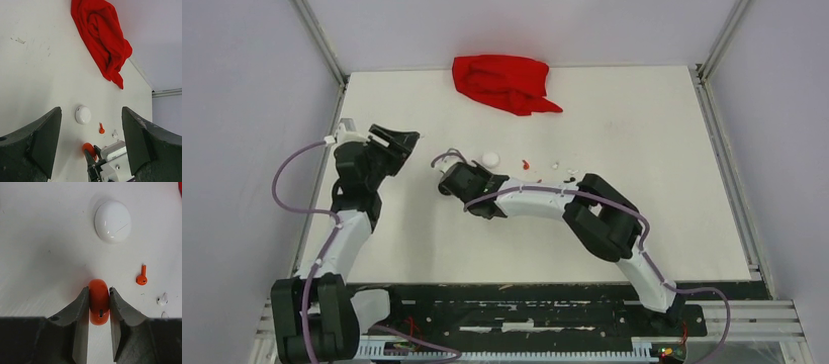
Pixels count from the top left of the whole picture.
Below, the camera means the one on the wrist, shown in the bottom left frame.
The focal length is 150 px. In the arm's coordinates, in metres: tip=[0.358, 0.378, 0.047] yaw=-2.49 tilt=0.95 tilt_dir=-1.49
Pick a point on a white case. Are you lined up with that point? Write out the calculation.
White case: at (113, 221)
Where the gripper would land, going straight down: (100, 290)
Error right in the picture ≈ 0.025 m
Error up in the picture ≈ 0.071 m
Picture right, in the arm's axes = (cos(yaw), sin(yaw)) = (cos(-2.49), sin(-2.49)) = (-0.795, -0.606)
Picture up, in the arm's axes = (-sin(yaw), cos(yaw)) = (0.606, -0.795)
Move = error right × picture right + error up × picture up = 0.025 × (-0.795, -0.606) + 0.071 × (0.606, -0.795) = (0.023, -0.072) m
Goal = tip + move = (0.358, 0.378) + (0.023, -0.072) = (0.381, 0.306) m
Distance to move = √(0.023² + (-0.072)²) = 0.076 m
Lined up (within 0.02 m)? 0.076 ≥ 0.02, so no
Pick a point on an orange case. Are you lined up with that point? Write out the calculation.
Orange case: at (99, 309)
Where the gripper would land, going straight down: (100, 290)
Error right in the picture ≈ -0.010 m
Error up in the picture ≈ -0.014 m
Picture right, in the arm's axes = (cos(yaw), sin(yaw)) = (cos(-2.49), sin(-2.49)) = (-0.795, -0.606)
Picture up, in the arm's axes = (-sin(yaw), cos(yaw)) = (0.606, -0.795)
Move = error right × picture right + error up × picture up = -0.010 × (-0.795, -0.606) + (-0.014) × (0.606, -0.795) = (-0.001, 0.017) m
Goal = tip + move = (0.358, 0.378) + (-0.001, 0.017) = (0.357, 0.395) m
Distance to move = √((-0.001)² + 0.017²) = 0.017 m
Lined up (within 0.02 m)? 0.017 < 0.02, so yes
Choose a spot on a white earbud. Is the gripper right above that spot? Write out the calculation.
White earbud: at (162, 300)
Where the gripper would land, going straight down: (100, 290)
Error right in the picture ≈ 0.161 m
Error up in the picture ≈ -0.050 m
Picture right, in the arm's axes = (cos(yaw), sin(yaw)) = (cos(-2.49), sin(-2.49)) = (-0.795, -0.606)
Picture up, in the arm's axes = (-sin(yaw), cos(yaw)) = (0.606, -0.795)
Move = error right × picture right + error up × picture up = 0.161 × (-0.795, -0.606) + (-0.050) × (0.606, -0.795) = (-0.158, -0.058) m
Goal = tip + move = (0.358, 0.378) + (-0.158, -0.058) = (0.200, 0.320) m
Distance to move = √((-0.158)² + (-0.058)²) = 0.168 m
Lined up (within 0.02 m)? 0.168 ≥ 0.02, so no
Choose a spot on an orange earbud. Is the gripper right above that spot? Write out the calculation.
Orange earbud: at (142, 277)
Where the gripper would land, going straight down: (100, 290)
Error right in the picture ≈ 0.098 m
Error up in the picture ≈ 0.000 m
Picture right, in the arm's axes = (cos(yaw), sin(yaw)) = (cos(-2.49), sin(-2.49)) = (-0.795, -0.606)
Picture up, in the arm's axes = (-sin(yaw), cos(yaw)) = (0.606, -0.795)
Move = error right × picture right + error up × picture up = 0.098 × (-0.795, -0.606) + 0.000 × (0.606, -0.795) = (-0.078, -0.059) m
Goal = tip + move = (0.358, 0.378) + (-0.078, -0.059) = (0.280, 0.319) m
Distance to move = √((-0.078)² + (-0.059)²) = 0.098 m
Lined up (within 0.02 m)? 0.098 ≥ 0.02, so no
